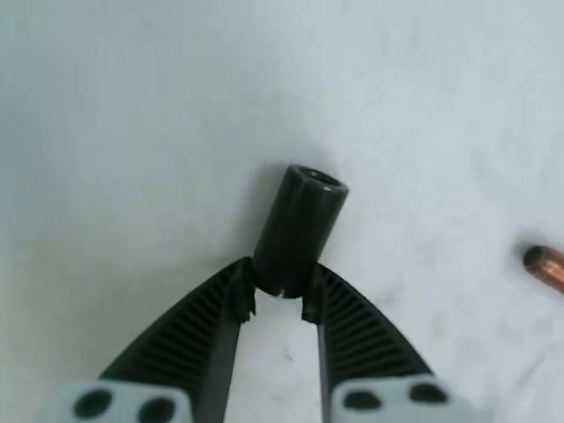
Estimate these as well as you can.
Looking at point (390, 279) and point (337, 357), the camera sits closer to point (337, 357).
Point (486, 34) lies at roughly 4.6 inches from the camera.
Between point (42, 278) and the black sleeve at (298, 230), the nearer to the camera turns out to be the black sleeve at (298, 230).
The depth of point (260, 137) is 4.8 inches.
Of the two, point (5, 394) and point (338, 400), the farther is point (5, 394).
Point (486, 34) lies at a distance from the black sleeve at (298, 230) of about 3.1 inches.
